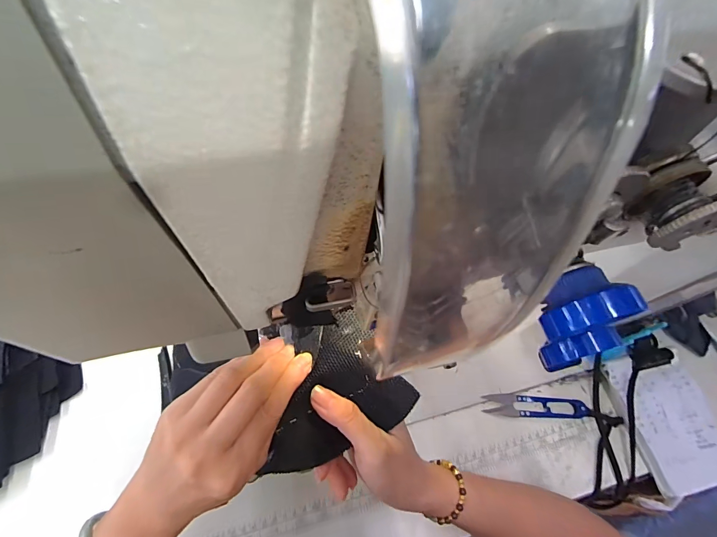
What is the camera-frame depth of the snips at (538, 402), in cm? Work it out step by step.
Edges: (482, 410), (592, 414)
Physical size parallel to the image plane ~ 13.0 cm
Apparent size = sqrt((592 - 482)**2 + (414 - 410)**2) = 110 px
Focal length ~ 360 px
Distance from the camera = focal length * physical size / apparent size = 360 * 13.0 / 110 = 42.5 cm
